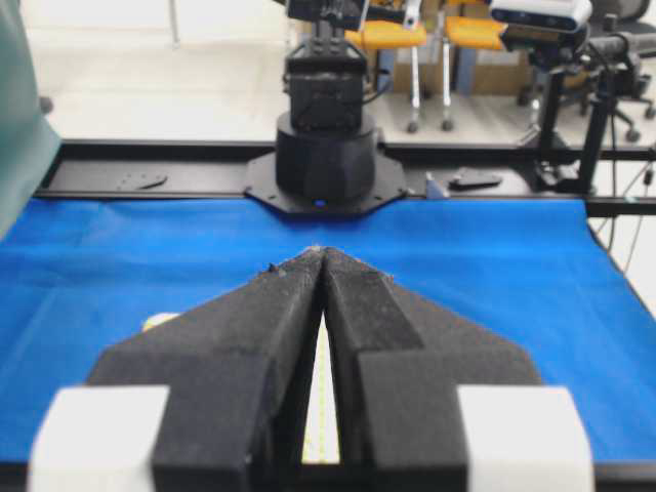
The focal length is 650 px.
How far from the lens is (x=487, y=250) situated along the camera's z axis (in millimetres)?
735

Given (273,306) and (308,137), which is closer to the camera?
(273,306)

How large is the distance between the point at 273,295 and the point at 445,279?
0.599m

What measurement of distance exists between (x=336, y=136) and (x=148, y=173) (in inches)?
11.56

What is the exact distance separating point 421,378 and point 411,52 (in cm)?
351.6

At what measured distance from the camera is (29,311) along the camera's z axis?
2.063 feet

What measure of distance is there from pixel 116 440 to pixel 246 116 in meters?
3.421

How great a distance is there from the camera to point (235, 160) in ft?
3.035

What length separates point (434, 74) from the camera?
138.84 inches

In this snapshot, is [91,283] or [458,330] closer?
[458,330]

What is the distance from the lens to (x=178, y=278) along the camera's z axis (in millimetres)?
680

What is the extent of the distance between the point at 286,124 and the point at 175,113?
2.800 metres

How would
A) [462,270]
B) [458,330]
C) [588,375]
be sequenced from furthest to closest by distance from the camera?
1. [462,270]
2. [588,375]
3. [458,330]

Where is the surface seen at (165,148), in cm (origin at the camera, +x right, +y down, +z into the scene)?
(-21.4, -13.3, 92.3)

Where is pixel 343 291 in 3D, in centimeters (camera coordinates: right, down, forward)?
(0.5, 0.9, 11.4)

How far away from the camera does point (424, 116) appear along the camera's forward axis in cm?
336.6

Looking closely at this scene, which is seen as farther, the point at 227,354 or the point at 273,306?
the point at 273,306

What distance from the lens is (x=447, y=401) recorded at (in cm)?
7.0

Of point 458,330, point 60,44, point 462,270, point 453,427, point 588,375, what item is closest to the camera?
point 453,427

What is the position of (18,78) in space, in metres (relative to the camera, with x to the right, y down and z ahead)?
(-0.319, -0.175, 0.695)

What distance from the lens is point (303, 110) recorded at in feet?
2.365

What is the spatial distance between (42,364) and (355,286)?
517mm

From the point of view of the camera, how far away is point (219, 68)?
4.130 m
